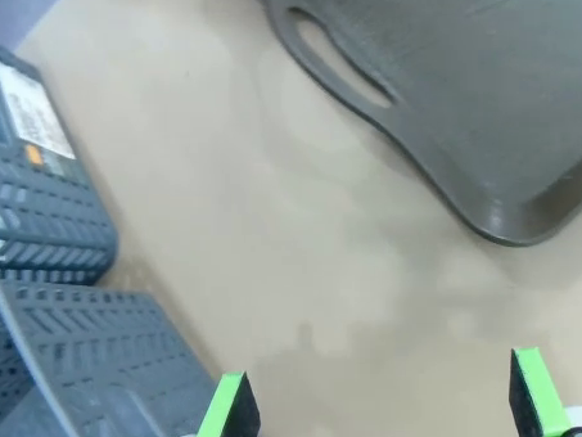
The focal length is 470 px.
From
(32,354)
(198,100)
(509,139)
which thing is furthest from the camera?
(198,100)

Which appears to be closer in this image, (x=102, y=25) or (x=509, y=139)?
(x=509, y=139)

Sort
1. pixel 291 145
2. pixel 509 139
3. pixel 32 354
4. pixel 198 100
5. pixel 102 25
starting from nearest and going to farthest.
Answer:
pixel 32 354 < pixel 509 139 < pixel 291 145 < pixel 198 100 < pixel 102 25

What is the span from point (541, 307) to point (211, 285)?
18.3cm

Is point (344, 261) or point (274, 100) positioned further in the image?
point (274, 100)

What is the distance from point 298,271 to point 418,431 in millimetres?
109

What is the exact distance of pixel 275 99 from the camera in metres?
0.268

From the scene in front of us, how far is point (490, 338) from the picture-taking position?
22.0cm

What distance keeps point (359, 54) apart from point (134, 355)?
198 mm

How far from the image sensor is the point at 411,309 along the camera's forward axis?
0.234m

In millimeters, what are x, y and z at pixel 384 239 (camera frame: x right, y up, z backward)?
(49, -11, -242)

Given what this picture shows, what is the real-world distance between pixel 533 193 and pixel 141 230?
0.751 ft

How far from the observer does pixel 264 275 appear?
25.8 centimetres

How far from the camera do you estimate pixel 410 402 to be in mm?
228

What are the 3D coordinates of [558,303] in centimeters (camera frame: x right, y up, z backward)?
(13.8, -4.4, -21.2)

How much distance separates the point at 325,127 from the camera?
257 mm

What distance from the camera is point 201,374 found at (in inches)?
9.95

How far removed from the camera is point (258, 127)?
0.882 feet

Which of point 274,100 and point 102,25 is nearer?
point 274,100

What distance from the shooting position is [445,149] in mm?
232

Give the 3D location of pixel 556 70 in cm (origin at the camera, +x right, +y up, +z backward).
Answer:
(14.4, 8.4, -21.9)

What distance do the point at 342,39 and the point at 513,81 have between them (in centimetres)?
9.9

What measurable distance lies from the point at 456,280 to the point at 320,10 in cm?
17.5
